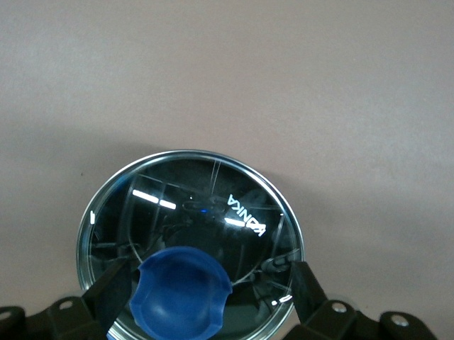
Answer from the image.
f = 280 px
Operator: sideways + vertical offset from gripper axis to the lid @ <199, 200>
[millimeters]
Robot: It's 14 mm to the left and 35 mm up.
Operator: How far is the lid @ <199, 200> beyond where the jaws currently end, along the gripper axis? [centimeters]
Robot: Looks like 6 cm.
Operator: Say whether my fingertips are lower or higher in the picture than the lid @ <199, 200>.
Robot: The fingertips are lower in the picture.
